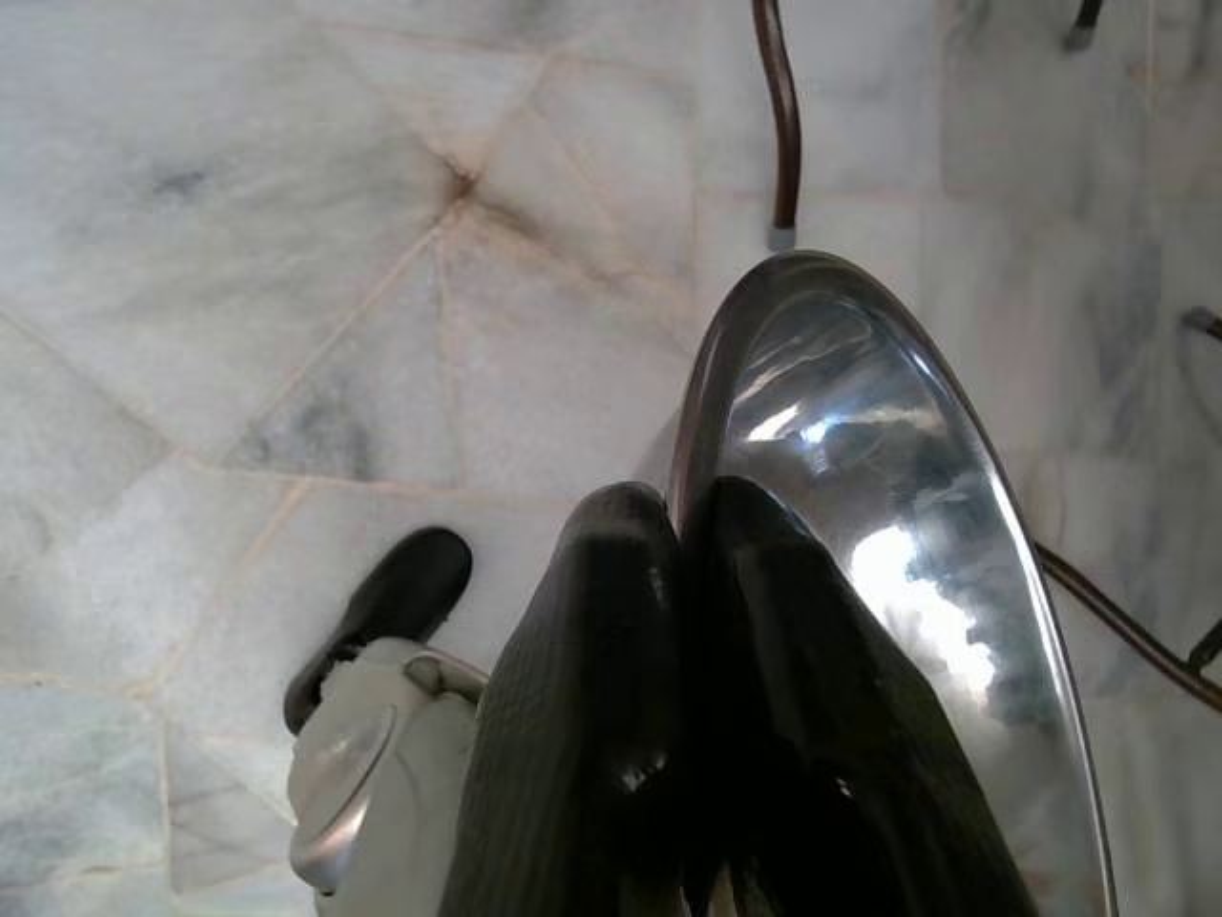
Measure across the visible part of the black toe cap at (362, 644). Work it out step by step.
Real span ~ 19.5 cm
Endpoints: (288, 728), (459, 537)
Apparent span = sqrt((459 - 288)**2 + (728 - 537)**2) = 256 px
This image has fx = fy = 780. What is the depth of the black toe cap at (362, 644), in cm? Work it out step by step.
Depth = focal length * real span / apparent span = 780 * 19.5 / 256 = 59.4 cm
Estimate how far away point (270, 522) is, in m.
0.608
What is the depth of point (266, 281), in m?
0.610
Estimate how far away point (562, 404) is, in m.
0.685
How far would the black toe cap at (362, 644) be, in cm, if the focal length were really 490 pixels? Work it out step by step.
Depth = focal length * real span / apparent span = 490 * 19.5 / 256 = 37.3 cm
